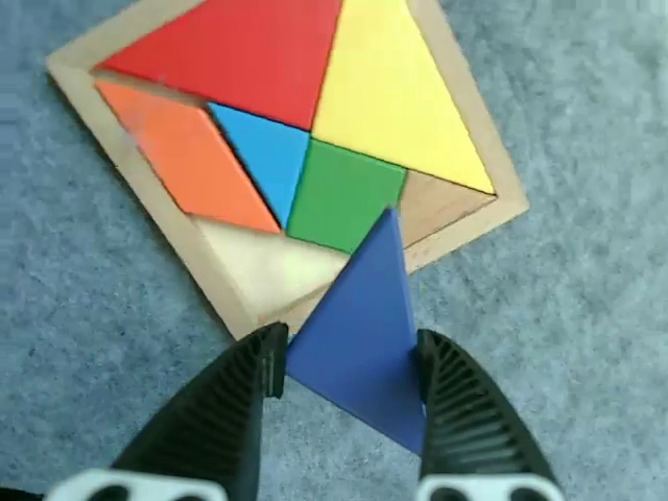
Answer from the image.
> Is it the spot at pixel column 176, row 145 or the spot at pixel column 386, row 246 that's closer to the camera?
The spot at pixel column 386, row 246
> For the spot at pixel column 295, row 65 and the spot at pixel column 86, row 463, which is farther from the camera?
The spot at pixel column 86, row 463
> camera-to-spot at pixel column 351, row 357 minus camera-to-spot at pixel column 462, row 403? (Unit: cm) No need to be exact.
~3 cm
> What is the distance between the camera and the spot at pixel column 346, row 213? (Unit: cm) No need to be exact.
~17 cm
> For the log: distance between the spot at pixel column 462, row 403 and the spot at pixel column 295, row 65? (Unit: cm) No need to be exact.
~12 cm
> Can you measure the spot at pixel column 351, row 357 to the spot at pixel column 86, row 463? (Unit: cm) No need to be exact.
~14 cm
